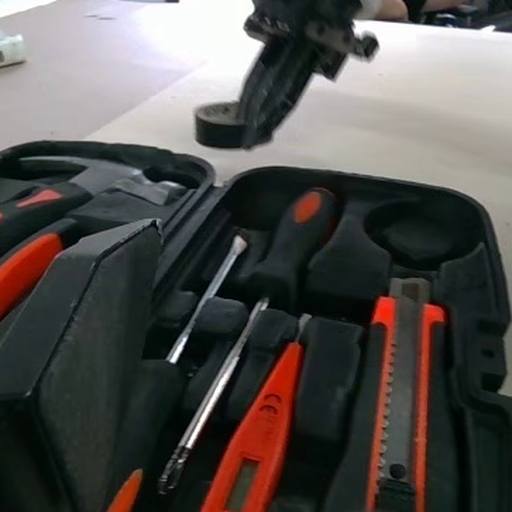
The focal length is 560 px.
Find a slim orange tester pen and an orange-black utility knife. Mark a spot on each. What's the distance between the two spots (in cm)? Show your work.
Slim orange tester pen: pixel (253, 454), depth ≈ 16.8 cm
Orange-black utility knife: pixel (395, 413), depth ≈ 18.2 cm
Offset in the image plane ≈ 4.6 cm
Depth offset = 18.2 - 16.8 = 1.4 cm
Total distance = √(offset in the image plane² + depth offset²) = √(4.6² + 1.4²) = 4.8 cm
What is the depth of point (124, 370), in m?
0.081
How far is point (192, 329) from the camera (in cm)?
21.2
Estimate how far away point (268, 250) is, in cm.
25.6
